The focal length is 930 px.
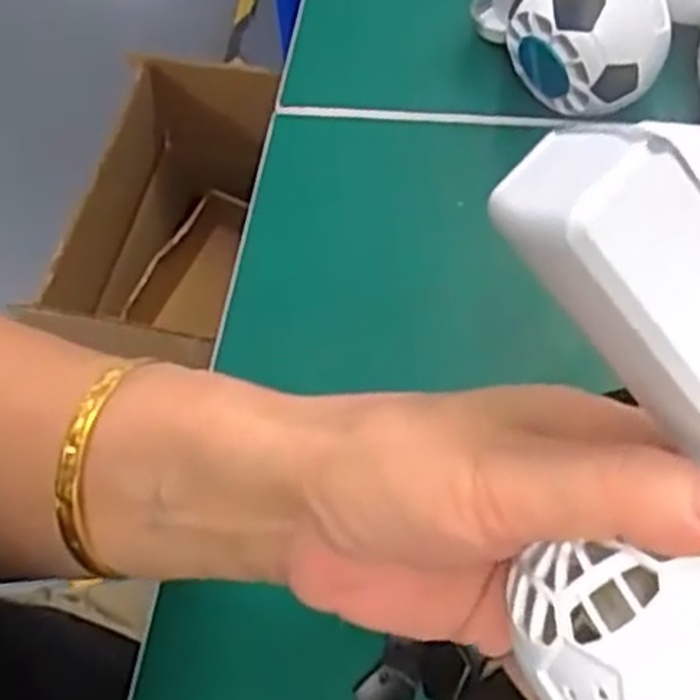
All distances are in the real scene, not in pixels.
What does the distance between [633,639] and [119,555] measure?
139 millimetres

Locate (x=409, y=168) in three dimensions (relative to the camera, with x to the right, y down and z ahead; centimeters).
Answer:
(2.8, -8.4, 42.7)

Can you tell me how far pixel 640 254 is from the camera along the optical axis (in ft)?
0.562

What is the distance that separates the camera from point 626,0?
13.06 inches

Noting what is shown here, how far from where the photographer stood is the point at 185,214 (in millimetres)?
1117

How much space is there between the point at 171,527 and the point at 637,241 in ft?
0.475

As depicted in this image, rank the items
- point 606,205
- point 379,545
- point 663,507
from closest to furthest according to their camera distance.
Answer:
point 606,205 → point 663,507 → point 379,545

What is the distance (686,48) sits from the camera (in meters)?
0.371

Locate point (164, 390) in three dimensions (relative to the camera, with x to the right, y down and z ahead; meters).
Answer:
(-0.049, 0.010, 0.258)

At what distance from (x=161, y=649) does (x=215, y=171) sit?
820mm

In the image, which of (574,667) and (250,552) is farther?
(250,552)

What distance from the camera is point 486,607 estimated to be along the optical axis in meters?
0.249

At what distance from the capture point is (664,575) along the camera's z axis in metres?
0.193

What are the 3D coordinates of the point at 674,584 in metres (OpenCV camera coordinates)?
(0.067, 0.048, 0.192)

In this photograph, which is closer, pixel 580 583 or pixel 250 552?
pixel 580 583

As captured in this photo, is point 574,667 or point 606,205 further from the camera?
point 574,667

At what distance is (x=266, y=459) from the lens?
0.229 m

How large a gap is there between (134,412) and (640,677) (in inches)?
5.56

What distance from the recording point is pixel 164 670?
317 mm

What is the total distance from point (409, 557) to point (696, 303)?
0.088 metres

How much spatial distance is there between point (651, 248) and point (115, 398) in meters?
0.151

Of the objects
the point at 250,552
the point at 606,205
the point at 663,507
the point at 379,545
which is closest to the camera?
the point at 606,205

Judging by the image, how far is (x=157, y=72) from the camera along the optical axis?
962mm
